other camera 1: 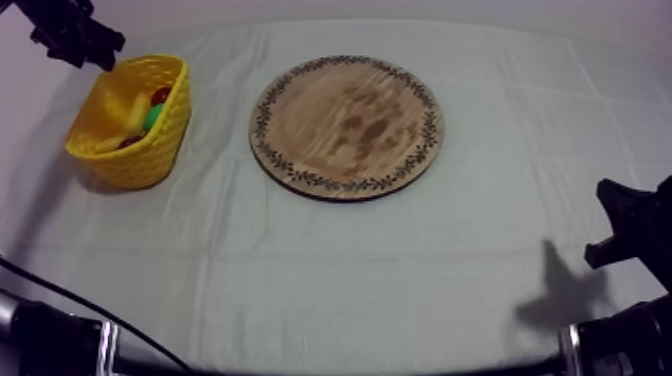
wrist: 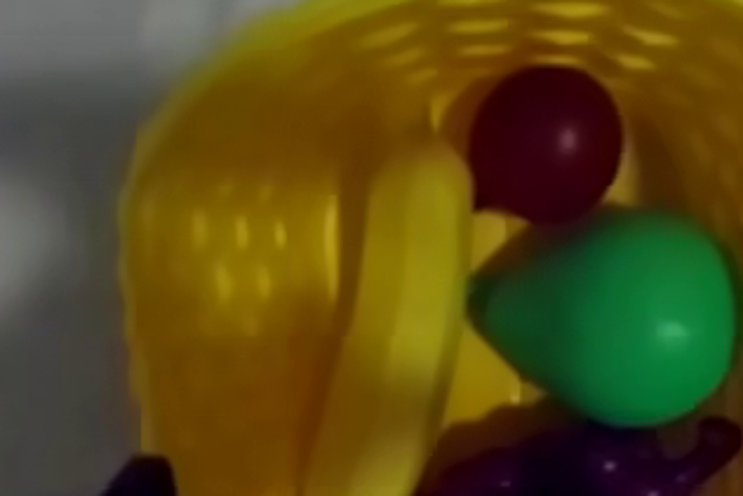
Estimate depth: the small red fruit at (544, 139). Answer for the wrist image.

27.8 cm

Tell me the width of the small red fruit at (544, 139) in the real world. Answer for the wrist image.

4.9 cm

